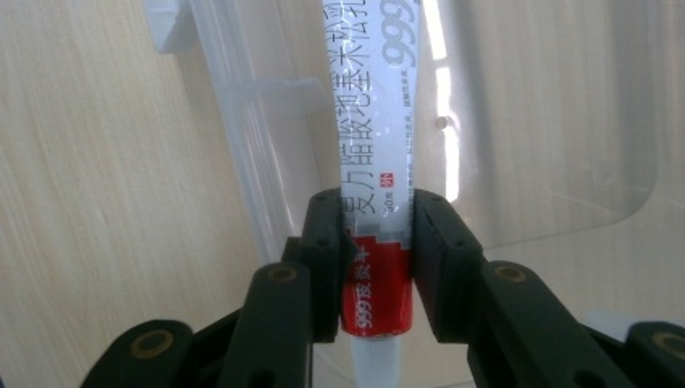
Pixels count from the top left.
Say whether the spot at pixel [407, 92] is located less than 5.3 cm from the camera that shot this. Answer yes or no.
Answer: No
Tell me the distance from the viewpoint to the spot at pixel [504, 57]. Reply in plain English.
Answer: The camera is 17.6 cm from the spot at pixel [504, 57].
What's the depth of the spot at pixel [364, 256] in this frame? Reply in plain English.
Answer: That's 8.8 cm.
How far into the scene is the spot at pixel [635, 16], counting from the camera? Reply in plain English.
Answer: Maybe 17.2 cm.
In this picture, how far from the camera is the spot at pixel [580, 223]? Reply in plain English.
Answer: Depth: 19.3 cm.
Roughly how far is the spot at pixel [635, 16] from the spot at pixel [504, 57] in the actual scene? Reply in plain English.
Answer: That's roughly 6.5 cm.
